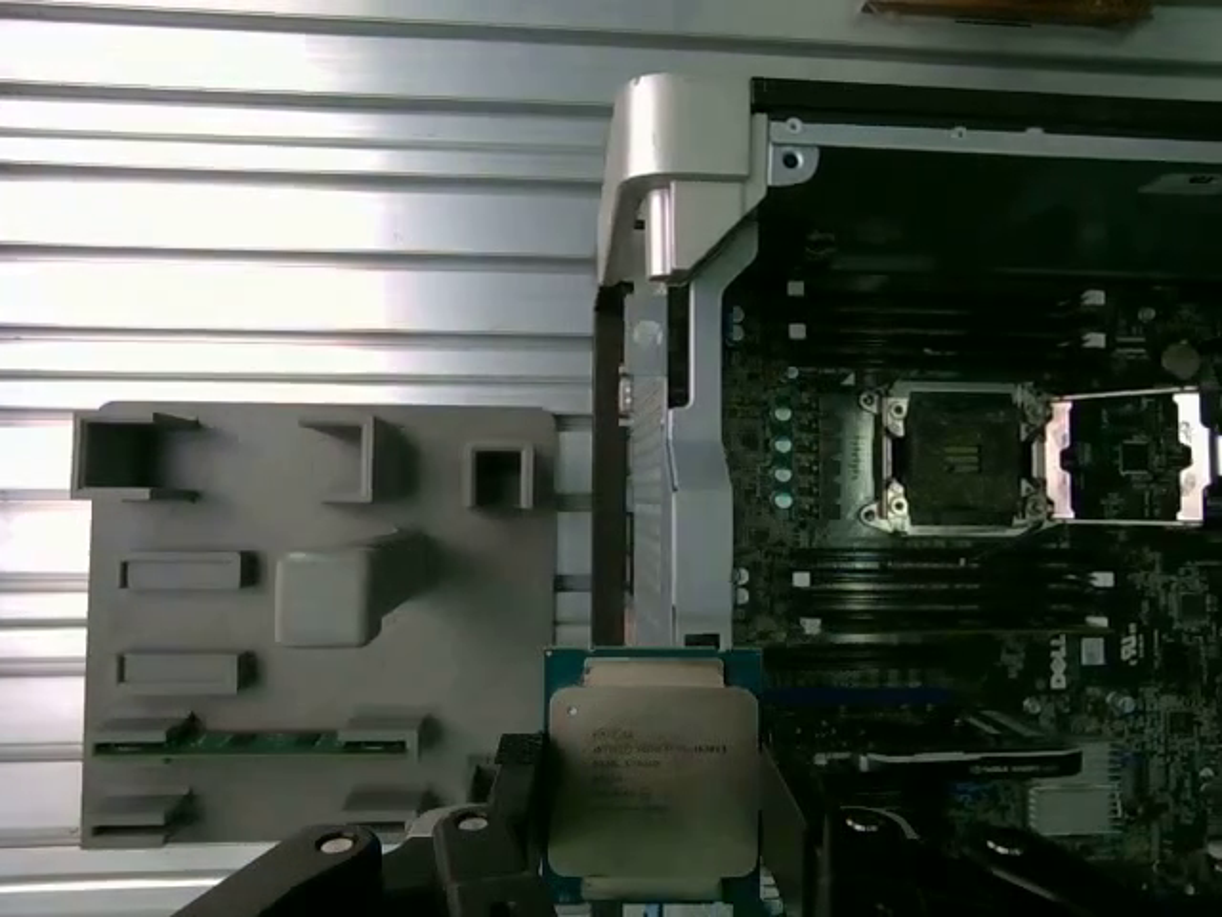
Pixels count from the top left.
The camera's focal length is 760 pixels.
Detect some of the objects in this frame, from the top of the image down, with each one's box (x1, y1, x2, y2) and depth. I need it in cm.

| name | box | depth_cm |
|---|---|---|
| computer chassis with motherboard | [594, 75, 1222, 896] | 36.8 |
| green ram module | [94, 732, 409, 757] | 33.9 |

